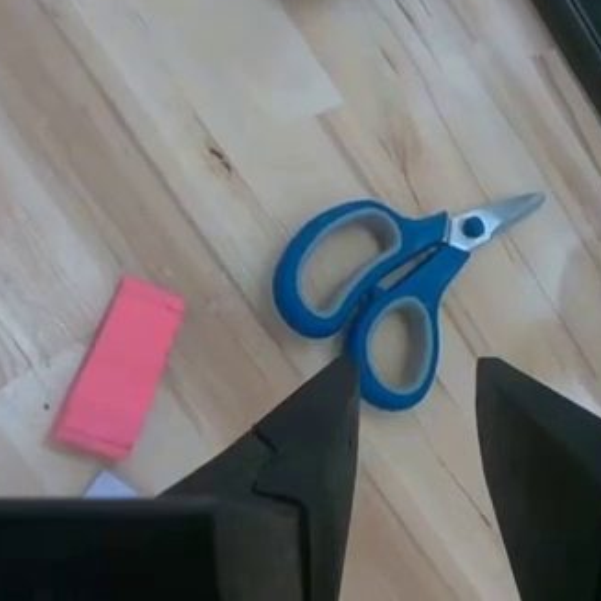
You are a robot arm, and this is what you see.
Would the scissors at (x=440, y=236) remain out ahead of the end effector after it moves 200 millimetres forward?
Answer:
no
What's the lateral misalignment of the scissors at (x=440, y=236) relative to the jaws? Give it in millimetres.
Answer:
From here, 22 millimetres right.
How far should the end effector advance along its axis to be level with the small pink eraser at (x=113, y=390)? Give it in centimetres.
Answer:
Something like 4.0 centimetres.
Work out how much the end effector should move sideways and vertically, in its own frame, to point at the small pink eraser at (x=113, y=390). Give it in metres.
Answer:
It's 0.076 metres left and 0.027 metres down in the gripper's frame.
